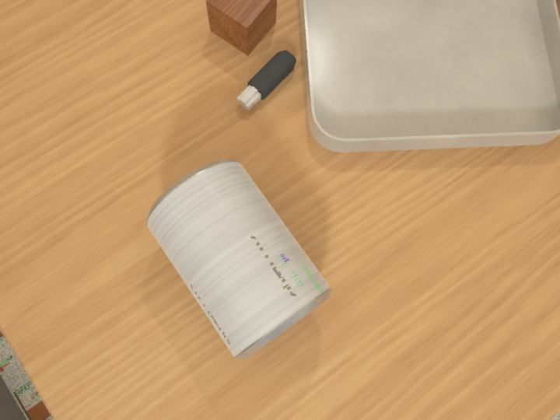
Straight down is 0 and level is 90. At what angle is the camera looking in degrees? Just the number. 15
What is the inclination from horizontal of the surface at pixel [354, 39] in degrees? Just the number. 0
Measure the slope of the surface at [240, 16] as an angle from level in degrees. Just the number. 0
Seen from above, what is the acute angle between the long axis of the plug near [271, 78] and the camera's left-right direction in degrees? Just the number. 49
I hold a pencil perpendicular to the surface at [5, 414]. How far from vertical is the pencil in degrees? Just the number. 90
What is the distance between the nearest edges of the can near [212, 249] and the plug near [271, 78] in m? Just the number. 0.060
